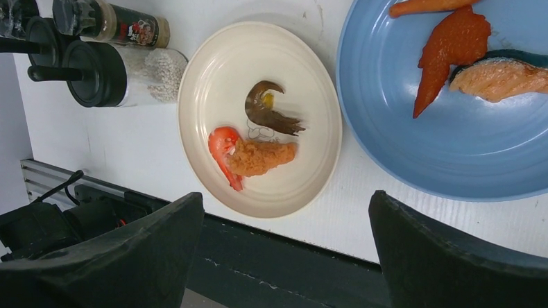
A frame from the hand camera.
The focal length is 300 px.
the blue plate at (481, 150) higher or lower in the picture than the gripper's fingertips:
Higher.
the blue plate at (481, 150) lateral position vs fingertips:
Right: 15.1 cm.
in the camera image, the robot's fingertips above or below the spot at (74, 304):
Above.
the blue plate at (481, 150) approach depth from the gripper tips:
7.1 cm.
